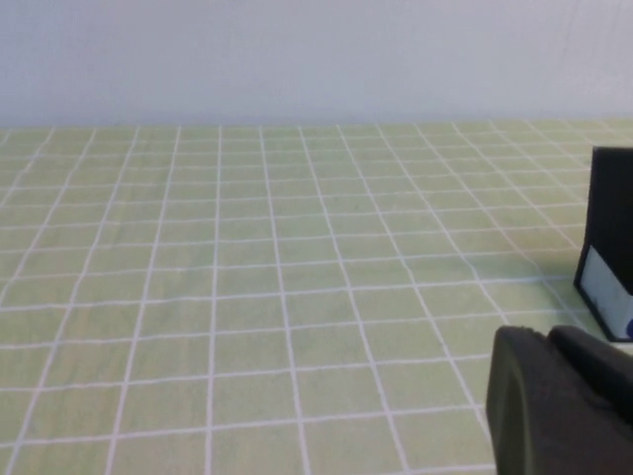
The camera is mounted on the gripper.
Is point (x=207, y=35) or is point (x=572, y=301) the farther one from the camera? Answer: Point (x=207, y=35)
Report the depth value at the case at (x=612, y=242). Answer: About 0.414 meters
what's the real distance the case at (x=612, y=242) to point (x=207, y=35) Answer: About 0.483 meters
